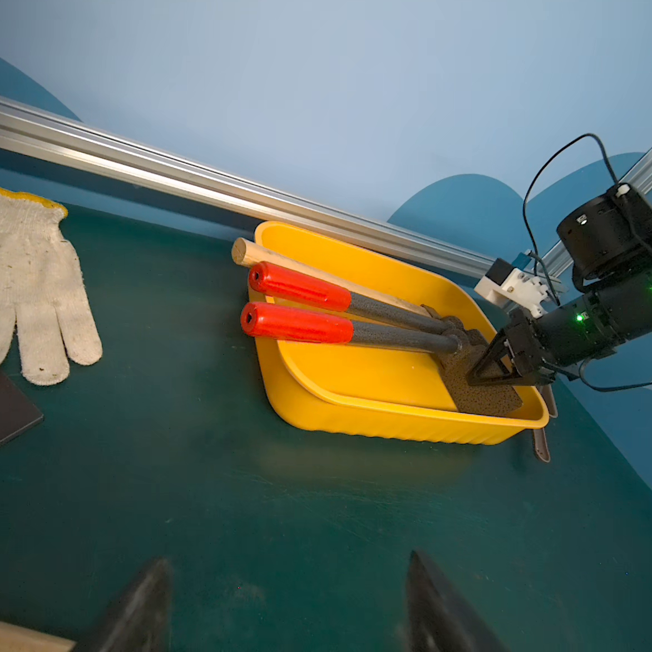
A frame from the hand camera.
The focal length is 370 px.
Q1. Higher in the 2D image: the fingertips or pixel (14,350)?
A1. Pixel (14,350).

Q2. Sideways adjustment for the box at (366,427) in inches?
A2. Right: 2.9 inches.

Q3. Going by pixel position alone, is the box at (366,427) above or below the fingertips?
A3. Above.

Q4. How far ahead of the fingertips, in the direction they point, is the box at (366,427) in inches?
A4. 8.3 inches.

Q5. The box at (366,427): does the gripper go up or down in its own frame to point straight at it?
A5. Down.

